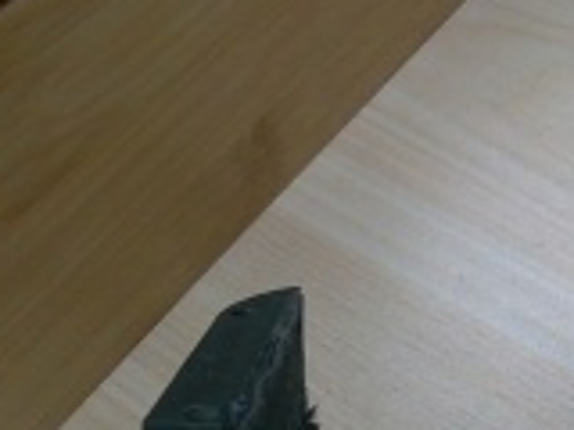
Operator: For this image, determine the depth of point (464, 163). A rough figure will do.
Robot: about 176 mm
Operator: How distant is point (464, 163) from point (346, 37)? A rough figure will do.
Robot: about 38 mm
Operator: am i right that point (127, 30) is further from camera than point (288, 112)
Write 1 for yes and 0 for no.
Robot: 0
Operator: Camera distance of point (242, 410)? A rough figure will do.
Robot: about 73 mm
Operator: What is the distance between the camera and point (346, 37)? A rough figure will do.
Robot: about 173 mm
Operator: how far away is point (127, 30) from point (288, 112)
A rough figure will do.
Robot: about 49 mm
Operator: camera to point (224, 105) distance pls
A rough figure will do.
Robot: about 151 mm
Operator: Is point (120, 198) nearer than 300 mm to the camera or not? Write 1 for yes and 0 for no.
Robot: 1
